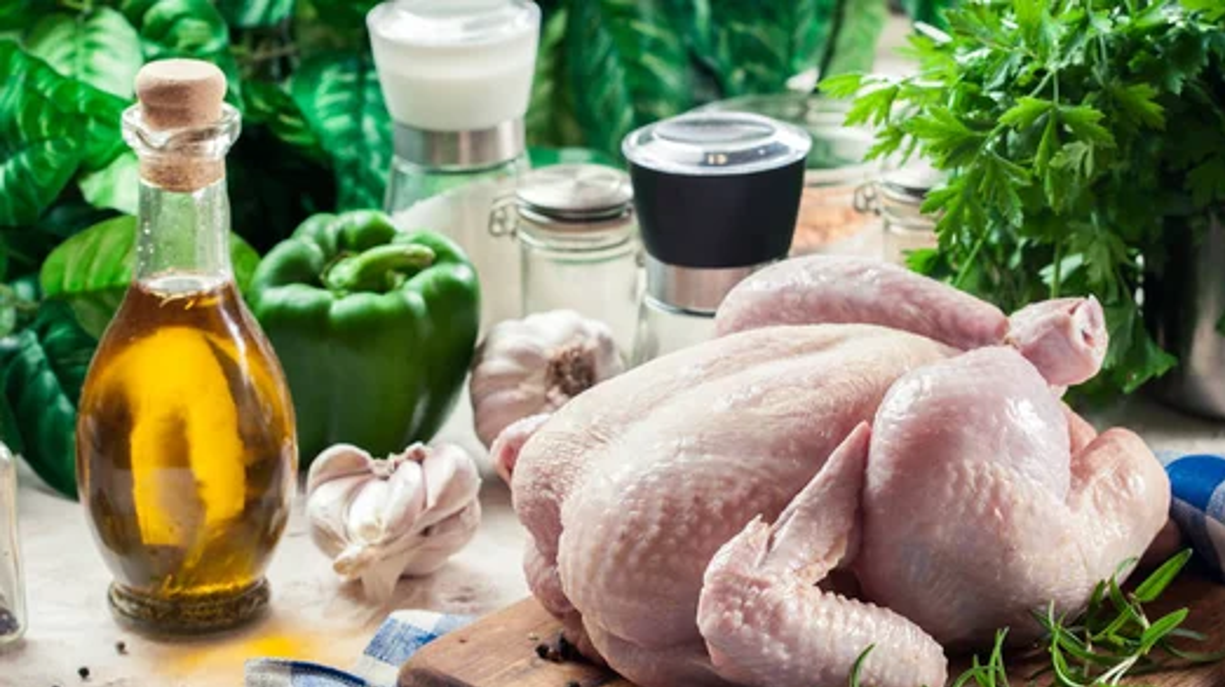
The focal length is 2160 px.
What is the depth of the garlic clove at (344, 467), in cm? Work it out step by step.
Edges: (305, 482), (375, 459)
True size ≈ 7.3 cm
Apparent size = √((375 − 305)² + (482 − 459)²) = 74 px
Depth = focal length × true size ÷ apparent size = 2160 × 7.3 ÷ 74 = 213.1 cm
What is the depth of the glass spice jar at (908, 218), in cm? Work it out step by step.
Edges: (904, 166), (904, 262)
True size ≈ 10.9 cm
Apparent size = 262 − 166 = 96 px
Depth = focal length × true size ÷ apparent size = 2160 × 10.9 ÷ 96 = 245.2 cm
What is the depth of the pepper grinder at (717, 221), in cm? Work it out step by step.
Edges: (692, 111), (690, 345)
True size ≈ 24.2 cm
Apparent size = √((692 − 690)² + (345 − 111)²) = 234 px
Depth = focal length × true size ÷ apparent size = 2160 × 24.2 ÷ 234 = 223.4 cm
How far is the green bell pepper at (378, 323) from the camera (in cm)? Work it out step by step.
Edges: (372, 210), (372, 455)
True size ≈ 26.6 cm
Apparent size = 455 − 210 = 245 px
Depth = focal length × true size ÷ apparent size = 2160 × 26.6 ÷ 245 = 234.5 cm
